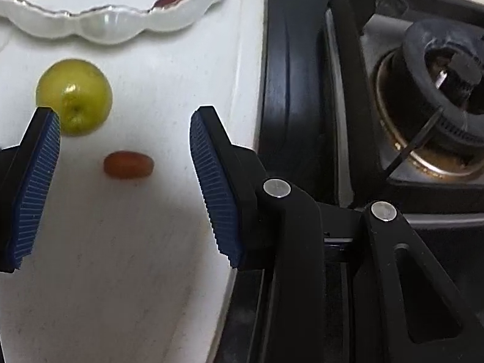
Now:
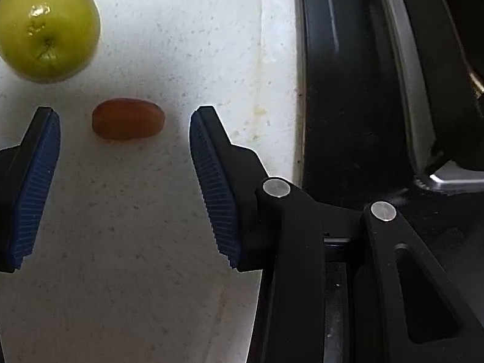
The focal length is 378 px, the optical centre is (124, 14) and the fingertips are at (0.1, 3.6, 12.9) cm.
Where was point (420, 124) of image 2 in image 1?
[344, 184]
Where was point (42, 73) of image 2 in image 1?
[70, 130]
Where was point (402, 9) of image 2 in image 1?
[341, 91]
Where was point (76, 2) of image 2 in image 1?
[96, 83]
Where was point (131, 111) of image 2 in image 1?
[130, 159]
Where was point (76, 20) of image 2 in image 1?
[96, 95]
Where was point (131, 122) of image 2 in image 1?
[130, 167]
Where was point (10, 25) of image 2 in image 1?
[52, 98]
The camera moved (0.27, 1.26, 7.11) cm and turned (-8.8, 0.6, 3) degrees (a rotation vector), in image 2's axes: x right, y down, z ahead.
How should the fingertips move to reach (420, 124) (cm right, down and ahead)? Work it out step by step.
In image 1: (344, 184)
Lens distortion: too large to triangulate
Depth ≈ 12.6 cm
Right of the camera ≈ 13.4 cm
Down from the camera ≈ 5.0 cm
Offset = (right, down, depth) − fingertips = (13.4, 5.0, 12.6) − (0.1, 3.6, 12.9) = (13.3, 1.4, -0.3) cm
Between the fingers? no
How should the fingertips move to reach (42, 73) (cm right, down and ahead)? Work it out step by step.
In image 1: (70, 130)
Lens distortion: small
Corrected for the turn = (70, 130) rotated by (8.8, -0.6, -3) degrees = (72, 72)
Shift in x = 72 − 42 = 30 px
Pixels from centre = 72 − 124 = -52 px
Depth = (focal length × move right − pixels from centre × move ahead) / shift = (378 × 0.27 − (-52) × 7.11) / 30 = (102.06 − (-369.72)) / 30 = 471.78 / 30 = 15.7 cm
Right of the camera = (x − centre x) × depth / focal length = (42 − 124) × 15.7 / 378 = -3.4 cm
Down from the camera = (y − centre y) × depth / focal length = (73 − 14) × 15.7 / 378 = 2.5 cm
Offset = (right, down, depth) − fingertips = (-3.4, 2.5, 15.7) − (0.1, 3.6, 12.9) = (-3.5, -1.1, 2.8) cm
Between the fingers? no
